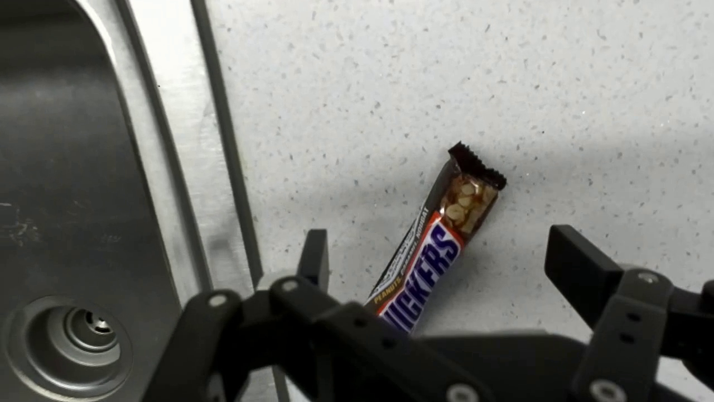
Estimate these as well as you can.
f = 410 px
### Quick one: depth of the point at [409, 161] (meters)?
approximately 0.215 meters

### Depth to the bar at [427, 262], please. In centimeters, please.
approximately 20.1 centimeters

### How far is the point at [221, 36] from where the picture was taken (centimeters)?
approximately 19.3 centimeters

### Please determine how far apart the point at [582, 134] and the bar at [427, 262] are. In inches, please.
approximately 4.2 inches

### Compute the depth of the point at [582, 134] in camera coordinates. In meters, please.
approximately 0.215 meters

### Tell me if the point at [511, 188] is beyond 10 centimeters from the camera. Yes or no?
yes

